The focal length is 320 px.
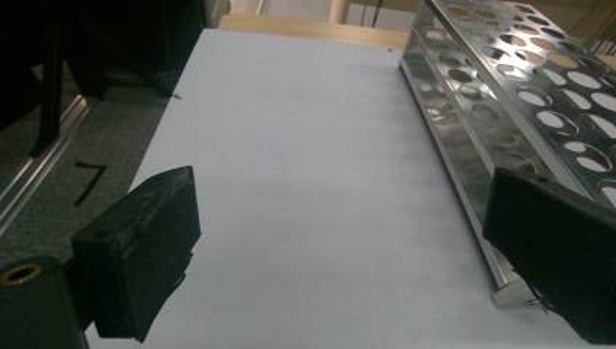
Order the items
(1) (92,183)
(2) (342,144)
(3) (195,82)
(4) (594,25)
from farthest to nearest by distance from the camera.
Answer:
(4) (594,25)
(1) (92,183)
(3) (195,82)
(2) (342,144)

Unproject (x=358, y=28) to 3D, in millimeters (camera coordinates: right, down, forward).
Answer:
(68, -199, 427)

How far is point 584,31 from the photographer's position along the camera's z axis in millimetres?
1374

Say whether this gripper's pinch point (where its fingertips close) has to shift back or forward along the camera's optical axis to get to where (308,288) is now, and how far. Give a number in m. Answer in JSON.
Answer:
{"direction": "forward", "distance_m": 0.046}

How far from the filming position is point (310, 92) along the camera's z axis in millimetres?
275

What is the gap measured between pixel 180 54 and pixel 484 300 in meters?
1.428

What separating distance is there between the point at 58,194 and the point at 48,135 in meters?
0.253

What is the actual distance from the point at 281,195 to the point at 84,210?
97.5 cm

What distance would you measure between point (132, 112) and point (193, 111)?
1.178m

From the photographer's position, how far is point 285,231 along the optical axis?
179 mm

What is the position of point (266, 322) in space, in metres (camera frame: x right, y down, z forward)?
(-0.019, 0.069, 0.146)

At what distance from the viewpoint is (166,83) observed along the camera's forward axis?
4.203 ft

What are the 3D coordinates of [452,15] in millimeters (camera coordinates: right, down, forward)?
(111, -122, 240)

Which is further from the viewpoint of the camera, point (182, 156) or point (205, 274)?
point (182, 156)

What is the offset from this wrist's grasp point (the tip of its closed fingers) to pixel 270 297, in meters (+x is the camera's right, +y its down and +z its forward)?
(-0.028, 0.052, 0.040)

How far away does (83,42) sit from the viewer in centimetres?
113.9

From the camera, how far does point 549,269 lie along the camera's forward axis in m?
0.075

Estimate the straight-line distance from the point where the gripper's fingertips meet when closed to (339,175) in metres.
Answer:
0.101

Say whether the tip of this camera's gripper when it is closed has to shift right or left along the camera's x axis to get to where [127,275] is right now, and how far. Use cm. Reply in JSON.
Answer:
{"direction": "left", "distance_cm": 4.4}

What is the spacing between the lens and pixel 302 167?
0.703 feet

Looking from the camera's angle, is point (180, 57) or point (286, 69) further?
point (180, 57)

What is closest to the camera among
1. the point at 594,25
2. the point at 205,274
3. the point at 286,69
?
the point at 205,274

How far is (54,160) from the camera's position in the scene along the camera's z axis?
1028mm

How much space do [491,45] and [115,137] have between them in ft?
4.063

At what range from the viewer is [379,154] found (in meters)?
0.232

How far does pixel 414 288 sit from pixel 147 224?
0.144 metres

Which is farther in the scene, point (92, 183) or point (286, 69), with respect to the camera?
point (92, 183)
